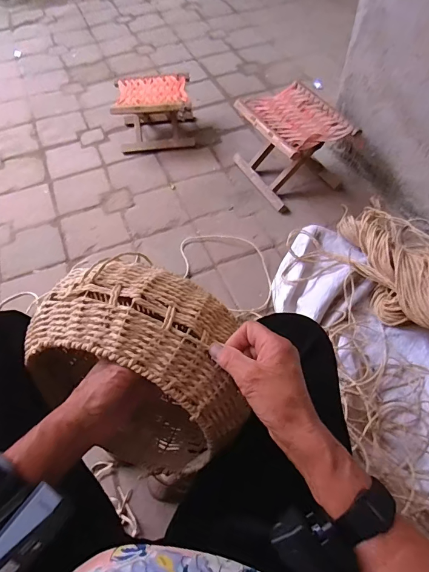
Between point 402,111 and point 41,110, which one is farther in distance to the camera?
point 41,110

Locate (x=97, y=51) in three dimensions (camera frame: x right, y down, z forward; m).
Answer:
(-0.626, -1.258, 1.999)

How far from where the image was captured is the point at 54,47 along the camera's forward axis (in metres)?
2.002

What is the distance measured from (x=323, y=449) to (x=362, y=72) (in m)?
1.270

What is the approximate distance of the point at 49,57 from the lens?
1928 millimetres

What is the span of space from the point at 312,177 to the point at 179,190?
19.43 inches

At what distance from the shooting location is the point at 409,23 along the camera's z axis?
3.216ft

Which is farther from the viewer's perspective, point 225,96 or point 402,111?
point 225,96

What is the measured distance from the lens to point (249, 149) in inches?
56.78

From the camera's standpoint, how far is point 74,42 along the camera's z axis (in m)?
2.060

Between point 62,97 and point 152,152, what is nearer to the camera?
point 152,152

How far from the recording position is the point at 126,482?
0.792 metres

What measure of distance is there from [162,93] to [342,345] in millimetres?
1105

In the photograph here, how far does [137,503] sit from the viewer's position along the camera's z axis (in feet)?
2.519

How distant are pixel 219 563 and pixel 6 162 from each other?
1.588 metres

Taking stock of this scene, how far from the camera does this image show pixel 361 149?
4.383 ft

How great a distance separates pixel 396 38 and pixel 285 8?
169.8cm

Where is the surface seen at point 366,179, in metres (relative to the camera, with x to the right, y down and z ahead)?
(0.554, -0.389, 1.353)

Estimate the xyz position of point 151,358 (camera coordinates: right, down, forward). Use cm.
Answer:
(-6.3, 7.1, 36.7)

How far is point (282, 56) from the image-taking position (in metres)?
1.904

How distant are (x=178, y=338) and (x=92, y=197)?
1107 millimetres

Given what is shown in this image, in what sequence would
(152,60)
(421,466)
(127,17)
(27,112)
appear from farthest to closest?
(127,17), (152,60), (27,112), (421,466)

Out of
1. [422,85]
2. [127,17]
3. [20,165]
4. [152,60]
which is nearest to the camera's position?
[422,85]
